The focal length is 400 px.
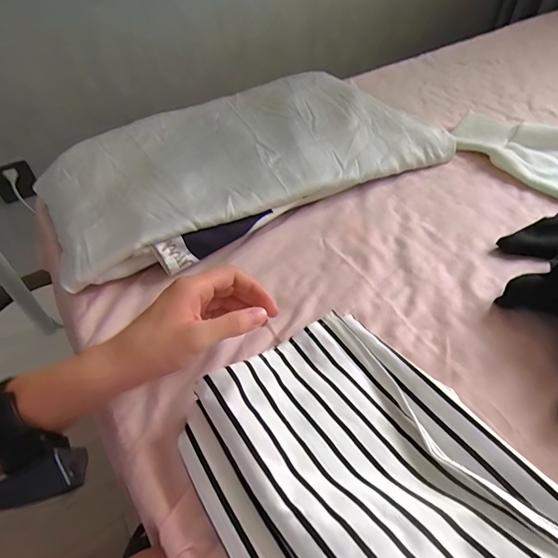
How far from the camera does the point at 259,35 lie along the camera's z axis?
104.7 cm

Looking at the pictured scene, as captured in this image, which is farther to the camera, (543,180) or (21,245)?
(21,245)

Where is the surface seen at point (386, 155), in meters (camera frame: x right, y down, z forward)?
(0.162, -0.187, 0.596)

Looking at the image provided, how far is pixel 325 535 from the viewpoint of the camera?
9.94 inches

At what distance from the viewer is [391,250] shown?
50.6cm

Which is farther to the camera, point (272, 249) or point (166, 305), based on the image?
point (272, 249)

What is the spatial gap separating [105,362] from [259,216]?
28.7cm

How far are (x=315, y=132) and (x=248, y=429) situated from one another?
452 mm

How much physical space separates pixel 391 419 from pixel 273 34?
1.082m

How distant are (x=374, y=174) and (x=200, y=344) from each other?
0.400 meters

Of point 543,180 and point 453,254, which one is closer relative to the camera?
point 453,254

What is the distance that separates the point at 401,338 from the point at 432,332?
3.6 centimetres

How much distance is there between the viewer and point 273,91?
2.179ft

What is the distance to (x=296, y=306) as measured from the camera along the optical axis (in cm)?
45.5

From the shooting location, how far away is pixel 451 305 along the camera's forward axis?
444 millimetres

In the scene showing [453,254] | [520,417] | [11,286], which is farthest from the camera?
[11,286]

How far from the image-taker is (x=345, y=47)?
50.36 inches

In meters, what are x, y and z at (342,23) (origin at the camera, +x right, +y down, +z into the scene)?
(0.193, -0.782, 1.214)

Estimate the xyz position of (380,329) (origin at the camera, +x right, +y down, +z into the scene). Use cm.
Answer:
(10.9, 5.4, 42.5)

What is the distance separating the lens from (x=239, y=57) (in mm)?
1084

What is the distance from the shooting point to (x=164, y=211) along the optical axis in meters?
0.493

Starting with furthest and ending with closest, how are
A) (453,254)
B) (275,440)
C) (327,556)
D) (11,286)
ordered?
(11,286), (453,254), (275,440), (327,556)

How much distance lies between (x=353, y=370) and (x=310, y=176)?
281 mm
